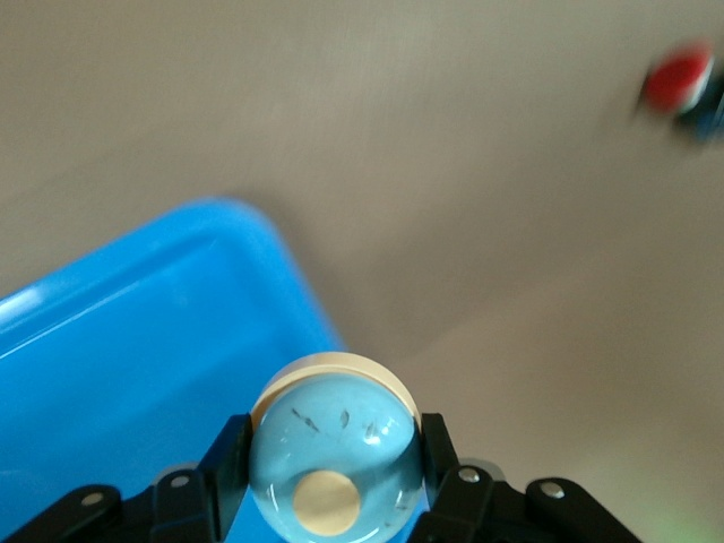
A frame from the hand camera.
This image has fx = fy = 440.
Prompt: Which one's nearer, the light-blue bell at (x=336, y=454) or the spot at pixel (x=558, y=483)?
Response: the spot at pixel (x=558, y=483)

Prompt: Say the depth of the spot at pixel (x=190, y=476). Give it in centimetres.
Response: approximately 11.3 centimetres

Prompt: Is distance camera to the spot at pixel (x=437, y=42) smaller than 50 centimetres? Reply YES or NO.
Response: YES

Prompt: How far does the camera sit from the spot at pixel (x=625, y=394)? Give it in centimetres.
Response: approximately 35.8 centimetres

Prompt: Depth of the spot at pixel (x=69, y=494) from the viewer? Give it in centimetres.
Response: approximately 10.5 centimetres

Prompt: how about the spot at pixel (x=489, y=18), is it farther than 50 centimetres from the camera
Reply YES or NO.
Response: NO

